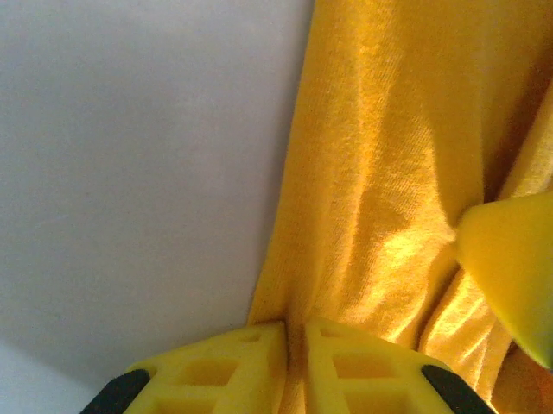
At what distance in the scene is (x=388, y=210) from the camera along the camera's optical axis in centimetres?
8.3

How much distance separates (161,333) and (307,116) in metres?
0.053

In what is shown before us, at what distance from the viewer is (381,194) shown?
0.081 meters

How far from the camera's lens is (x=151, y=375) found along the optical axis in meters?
0.062

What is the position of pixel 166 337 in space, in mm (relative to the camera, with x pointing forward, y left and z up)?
(71, 23, -28)

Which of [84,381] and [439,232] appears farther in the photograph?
[439,232]

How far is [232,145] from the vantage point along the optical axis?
0.065 metres

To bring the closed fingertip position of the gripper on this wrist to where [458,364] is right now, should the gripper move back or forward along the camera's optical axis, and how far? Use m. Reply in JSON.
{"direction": "forward", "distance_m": 0.020}

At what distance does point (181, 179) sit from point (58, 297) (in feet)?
0.099

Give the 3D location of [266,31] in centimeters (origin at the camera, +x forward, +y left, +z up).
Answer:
(6.1, 0.2, 3.2)

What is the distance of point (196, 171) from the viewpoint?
0.063 m

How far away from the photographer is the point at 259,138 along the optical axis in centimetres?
6.6

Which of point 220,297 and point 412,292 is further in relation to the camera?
point 412,292

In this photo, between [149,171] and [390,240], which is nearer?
[149,171]

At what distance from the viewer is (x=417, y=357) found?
67mm

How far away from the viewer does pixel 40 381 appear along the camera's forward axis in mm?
64

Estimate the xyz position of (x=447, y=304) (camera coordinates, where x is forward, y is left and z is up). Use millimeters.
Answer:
(100, -51, -29)

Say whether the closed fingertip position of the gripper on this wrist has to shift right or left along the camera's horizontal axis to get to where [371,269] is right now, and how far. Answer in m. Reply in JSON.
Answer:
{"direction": "right", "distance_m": 0.022}

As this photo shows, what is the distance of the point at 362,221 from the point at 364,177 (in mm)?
11

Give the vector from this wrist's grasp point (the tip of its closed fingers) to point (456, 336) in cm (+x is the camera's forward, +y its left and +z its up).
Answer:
(1.5, -5.6, -0.7)

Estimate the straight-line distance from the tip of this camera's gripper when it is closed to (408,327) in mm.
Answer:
38

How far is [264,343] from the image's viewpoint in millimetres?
75

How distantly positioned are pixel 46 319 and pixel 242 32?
6.3 centimetres

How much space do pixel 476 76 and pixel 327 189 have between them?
0.043m
